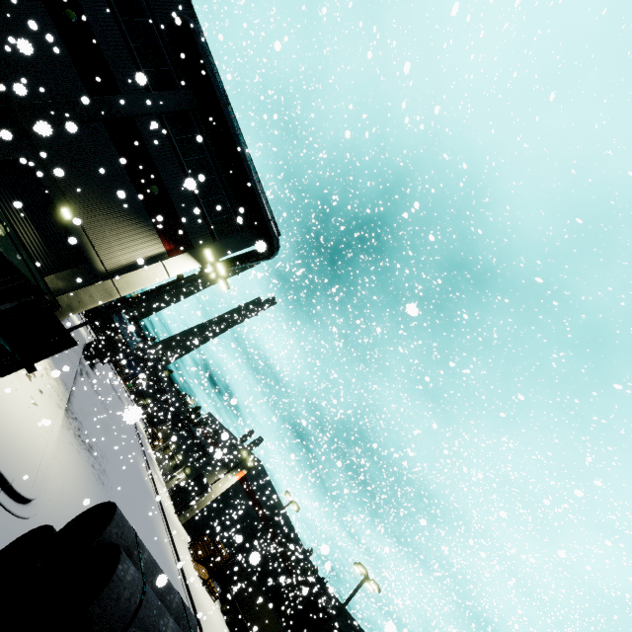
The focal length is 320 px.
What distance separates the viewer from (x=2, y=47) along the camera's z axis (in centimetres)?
1339

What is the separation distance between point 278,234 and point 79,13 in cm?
1374

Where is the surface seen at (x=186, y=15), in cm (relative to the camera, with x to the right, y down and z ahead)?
(-677, -1567, 1647)

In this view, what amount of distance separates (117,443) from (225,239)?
22.1m

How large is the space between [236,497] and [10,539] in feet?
121

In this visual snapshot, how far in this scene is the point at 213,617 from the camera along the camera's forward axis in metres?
24.3

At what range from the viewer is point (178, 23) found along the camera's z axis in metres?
7.58

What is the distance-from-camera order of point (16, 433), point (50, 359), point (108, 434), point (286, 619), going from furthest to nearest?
point (286, 619), point (108, 434), point (50, 359), point (16, 433)

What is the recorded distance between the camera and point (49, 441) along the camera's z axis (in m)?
12.6

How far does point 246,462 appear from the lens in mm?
42844

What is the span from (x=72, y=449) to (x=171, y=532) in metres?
16.5

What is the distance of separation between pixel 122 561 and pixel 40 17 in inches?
855

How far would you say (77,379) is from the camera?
27.2 metres

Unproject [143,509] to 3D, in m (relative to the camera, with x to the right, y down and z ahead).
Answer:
(-12.89, 14.44, 23.64)

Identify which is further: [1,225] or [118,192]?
[118,192]

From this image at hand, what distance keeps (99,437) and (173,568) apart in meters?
10.5

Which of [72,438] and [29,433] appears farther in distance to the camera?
[72,438]

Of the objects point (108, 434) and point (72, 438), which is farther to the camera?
point (108, 434)

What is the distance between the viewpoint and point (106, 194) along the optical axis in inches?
615

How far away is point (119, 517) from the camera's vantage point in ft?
13.0

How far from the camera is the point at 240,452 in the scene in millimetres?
45375

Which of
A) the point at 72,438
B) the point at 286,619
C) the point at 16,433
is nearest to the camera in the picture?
the point at 16,433

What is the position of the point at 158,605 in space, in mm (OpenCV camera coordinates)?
(-1737, 3196, 3484)
